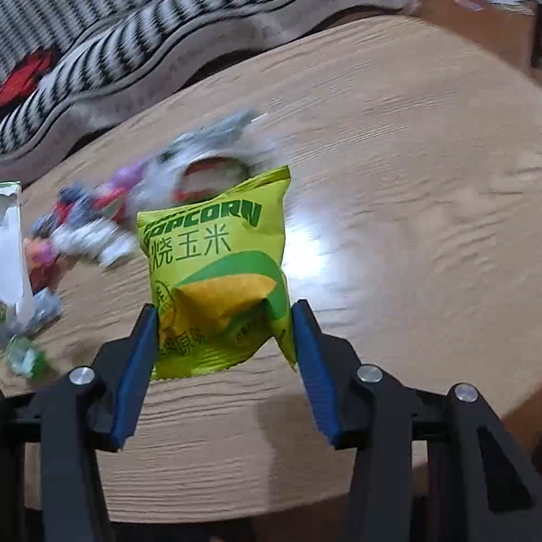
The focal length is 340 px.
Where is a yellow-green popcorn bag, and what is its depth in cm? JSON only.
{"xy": [219, 291], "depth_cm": 11.8}
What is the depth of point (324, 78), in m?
0.376
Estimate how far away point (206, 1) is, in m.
0.728
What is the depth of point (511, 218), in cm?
18.8
